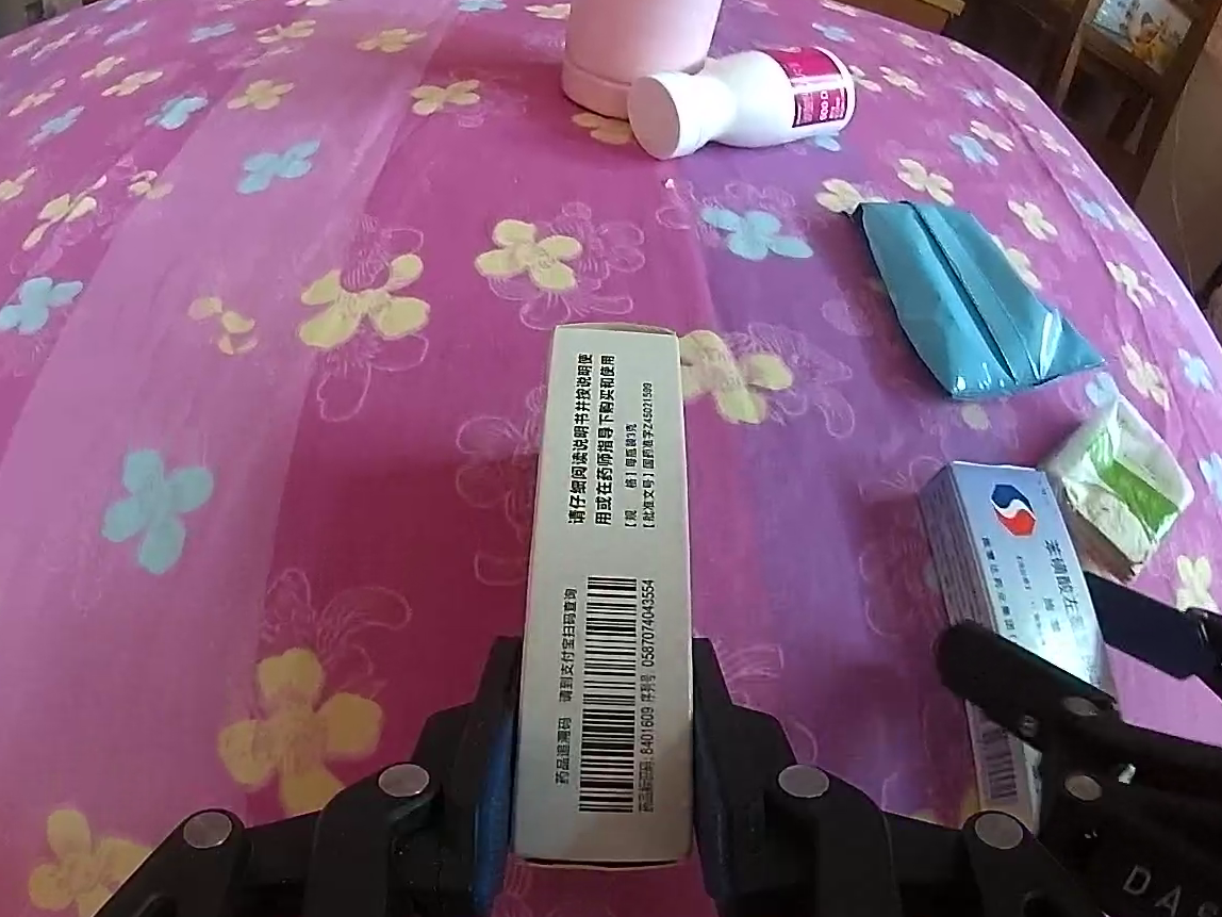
How far from the camera would you say the pink flowered tablecloth located at (183, 320) is in inches? Format: JSON Answer: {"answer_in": 7.3}
I'm curious how wide the white medicine box located at (614, 575) is. Give it in inches. Format: JSON Answer: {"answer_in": 1.0}
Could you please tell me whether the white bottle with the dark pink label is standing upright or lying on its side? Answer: The white bottle is lying on its side.
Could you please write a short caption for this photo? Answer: A black gripper holds a small box with Chinese text and a barcode above a colourful flowered tablecloth.
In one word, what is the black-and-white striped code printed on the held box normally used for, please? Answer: Scanning
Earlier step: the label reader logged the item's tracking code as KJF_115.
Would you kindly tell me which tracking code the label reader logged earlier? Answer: The label reader logged the tracking code KJF_115.
